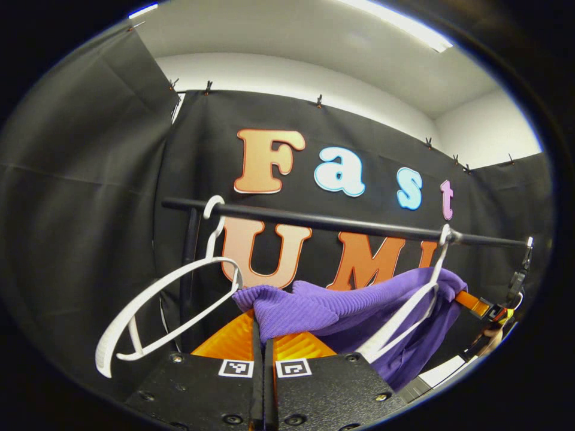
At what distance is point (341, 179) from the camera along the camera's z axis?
0.80 m

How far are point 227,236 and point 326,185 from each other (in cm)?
46.0

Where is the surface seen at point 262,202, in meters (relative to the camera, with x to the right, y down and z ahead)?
(-0.095, -0.059, 0.734)

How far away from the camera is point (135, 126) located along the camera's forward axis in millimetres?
449

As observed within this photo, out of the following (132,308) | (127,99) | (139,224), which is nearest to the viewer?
(132,308)

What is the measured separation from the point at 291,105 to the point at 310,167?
1.273 ft

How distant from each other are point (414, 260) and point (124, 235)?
1.30 metres

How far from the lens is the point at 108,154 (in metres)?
0.36

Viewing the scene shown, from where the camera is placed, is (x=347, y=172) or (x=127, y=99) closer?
(x=127, y=99)

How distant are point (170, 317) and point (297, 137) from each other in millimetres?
1071

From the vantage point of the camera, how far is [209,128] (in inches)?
28.04

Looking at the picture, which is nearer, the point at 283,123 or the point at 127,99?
the point at 127,99

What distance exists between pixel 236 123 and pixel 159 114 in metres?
0.36

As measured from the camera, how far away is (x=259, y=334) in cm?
9.1

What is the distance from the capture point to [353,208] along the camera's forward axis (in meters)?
0.79

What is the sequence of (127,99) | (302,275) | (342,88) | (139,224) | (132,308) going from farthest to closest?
(342,88)
(302,275)
(139,224)
(127,99)
(132,308)

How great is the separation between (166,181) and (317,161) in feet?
2.10

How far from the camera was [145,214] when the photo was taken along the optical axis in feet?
1.91

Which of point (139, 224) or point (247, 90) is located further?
point (247, 90)

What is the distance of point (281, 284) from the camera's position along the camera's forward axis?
28.24 inches

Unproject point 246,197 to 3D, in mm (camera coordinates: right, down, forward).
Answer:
(-157, -80, 721)

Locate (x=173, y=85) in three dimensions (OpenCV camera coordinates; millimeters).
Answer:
(-509, -714, 578)

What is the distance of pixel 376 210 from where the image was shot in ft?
2.66
